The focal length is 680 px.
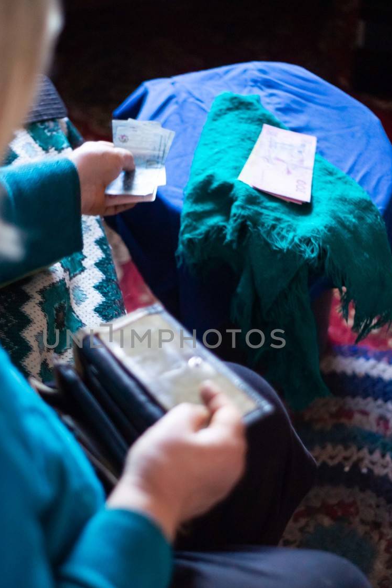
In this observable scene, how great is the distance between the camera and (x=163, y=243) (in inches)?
50.1

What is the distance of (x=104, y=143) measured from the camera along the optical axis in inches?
45.9

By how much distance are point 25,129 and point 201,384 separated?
79cm

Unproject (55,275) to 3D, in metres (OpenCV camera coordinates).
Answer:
(-0.23, -0.03, 1.09)

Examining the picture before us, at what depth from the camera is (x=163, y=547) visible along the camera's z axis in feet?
1.91

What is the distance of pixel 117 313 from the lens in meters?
1.13

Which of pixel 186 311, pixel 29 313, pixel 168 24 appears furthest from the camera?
pixel 168 24

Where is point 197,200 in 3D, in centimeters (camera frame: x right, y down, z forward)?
(0, -16, 117)

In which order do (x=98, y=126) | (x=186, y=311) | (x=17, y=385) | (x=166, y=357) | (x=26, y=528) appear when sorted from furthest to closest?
(x=98, y=126) → (x=186, y=311) → (x=166, y=357) → (x=17, y=385) → (x=26, y=528)

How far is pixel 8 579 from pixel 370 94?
6.81 ft

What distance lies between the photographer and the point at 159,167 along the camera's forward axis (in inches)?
48.2

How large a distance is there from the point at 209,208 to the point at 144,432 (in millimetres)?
518

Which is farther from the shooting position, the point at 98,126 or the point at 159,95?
the point at 98,126

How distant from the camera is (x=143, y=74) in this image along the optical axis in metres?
2.34

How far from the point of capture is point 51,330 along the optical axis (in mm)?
1042

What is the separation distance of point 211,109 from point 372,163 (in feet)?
1.04

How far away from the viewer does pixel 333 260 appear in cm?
111

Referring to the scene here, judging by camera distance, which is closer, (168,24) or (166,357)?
(166,357)

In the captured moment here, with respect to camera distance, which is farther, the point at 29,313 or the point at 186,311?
the point at 186,311

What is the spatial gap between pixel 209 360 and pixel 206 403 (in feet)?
0.21

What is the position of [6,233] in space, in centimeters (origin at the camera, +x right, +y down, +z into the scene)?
(-15, -5, 54)

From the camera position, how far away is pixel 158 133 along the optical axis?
129 centimetres

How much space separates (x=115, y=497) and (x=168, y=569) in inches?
3.1
